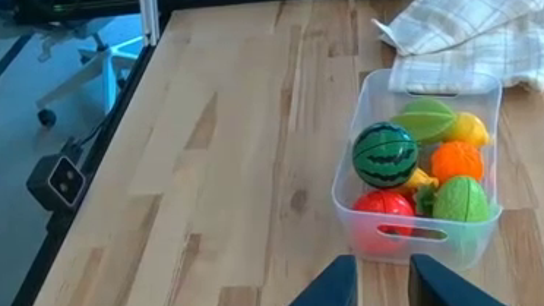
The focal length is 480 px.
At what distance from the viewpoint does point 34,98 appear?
2.507m

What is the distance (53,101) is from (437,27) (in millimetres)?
2185

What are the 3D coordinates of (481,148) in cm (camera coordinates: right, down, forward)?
(22.7, -0.6, 48.7)

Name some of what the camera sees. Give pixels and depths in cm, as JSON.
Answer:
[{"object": "striped green watermelon", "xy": [385, 153], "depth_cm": 40.1}, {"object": "orange fruit", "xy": [456, 163], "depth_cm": 42.8}, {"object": "tupperware", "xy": [344, 180], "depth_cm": 45.7}, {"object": "red fruit", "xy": [383, 210], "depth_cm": 40.0}]

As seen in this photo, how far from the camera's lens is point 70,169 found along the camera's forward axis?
1.848 feet

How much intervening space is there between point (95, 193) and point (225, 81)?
228 mm

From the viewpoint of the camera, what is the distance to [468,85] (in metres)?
0.552

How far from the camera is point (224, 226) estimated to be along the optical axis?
49.1 centimetres

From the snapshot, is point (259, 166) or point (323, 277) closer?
point (323, 277)

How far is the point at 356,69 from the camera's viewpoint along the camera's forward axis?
2.098 feet

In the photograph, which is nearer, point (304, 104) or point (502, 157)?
point (502, 157)

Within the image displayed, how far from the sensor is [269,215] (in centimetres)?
48.8

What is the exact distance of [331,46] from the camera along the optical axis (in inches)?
27.21

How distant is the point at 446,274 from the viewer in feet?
0.284

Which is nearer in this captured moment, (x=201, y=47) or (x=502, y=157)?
(x=502, y=157)

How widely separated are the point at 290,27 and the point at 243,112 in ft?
0.659

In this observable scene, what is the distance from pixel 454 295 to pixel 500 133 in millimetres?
483

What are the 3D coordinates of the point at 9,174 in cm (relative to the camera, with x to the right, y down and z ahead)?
(-106.8, 9.8, 212.0)
